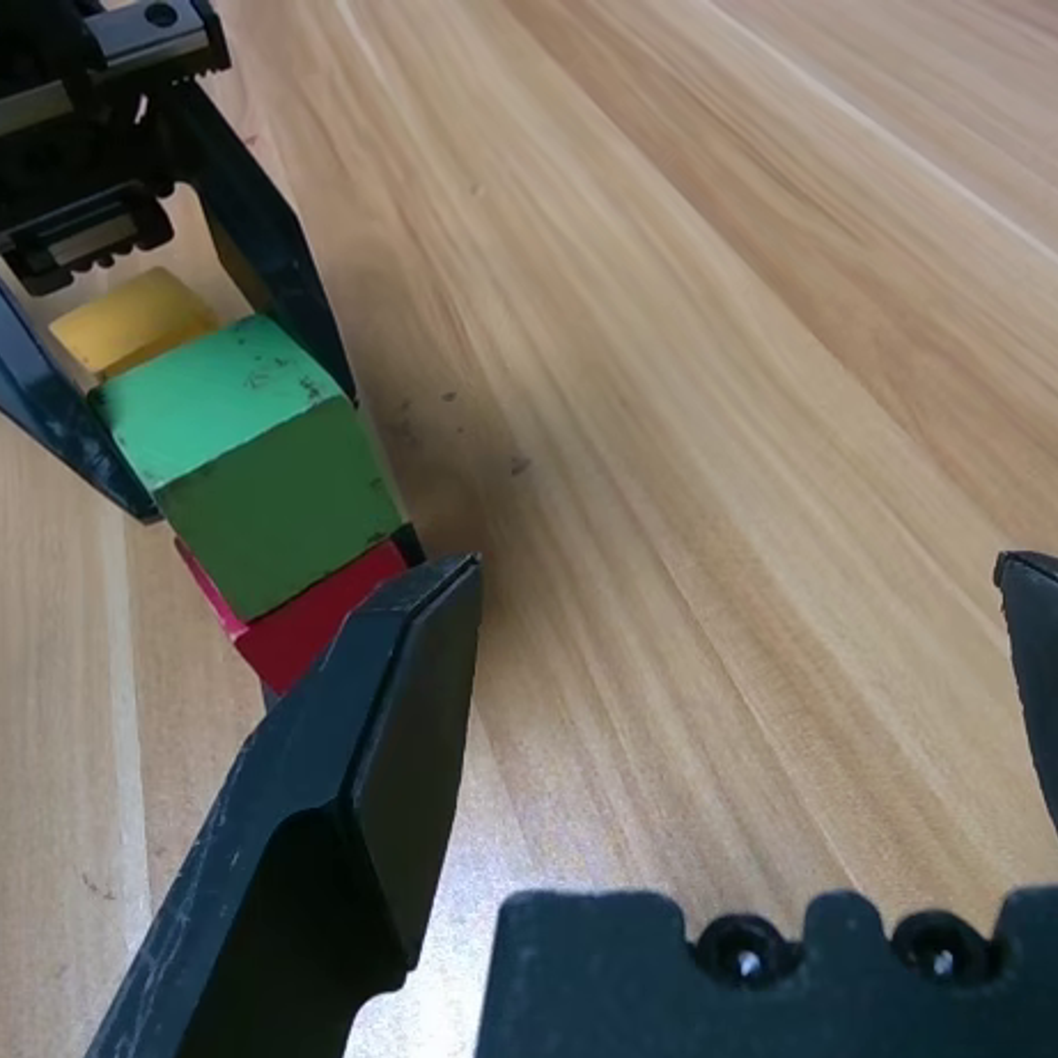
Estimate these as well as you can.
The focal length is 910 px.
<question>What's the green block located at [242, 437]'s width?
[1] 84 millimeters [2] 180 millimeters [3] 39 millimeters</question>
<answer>[3] 39 millimeters</answer>
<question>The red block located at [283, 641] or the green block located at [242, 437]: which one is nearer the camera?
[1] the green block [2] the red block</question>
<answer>[1] the green block</answer>
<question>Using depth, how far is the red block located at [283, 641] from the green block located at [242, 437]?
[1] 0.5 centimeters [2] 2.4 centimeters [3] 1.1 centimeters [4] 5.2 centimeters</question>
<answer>[4] 5.2 centimeters</answer>
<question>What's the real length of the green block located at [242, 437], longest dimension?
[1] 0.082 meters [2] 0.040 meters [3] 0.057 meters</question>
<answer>[3] 0.057 meters</answer>
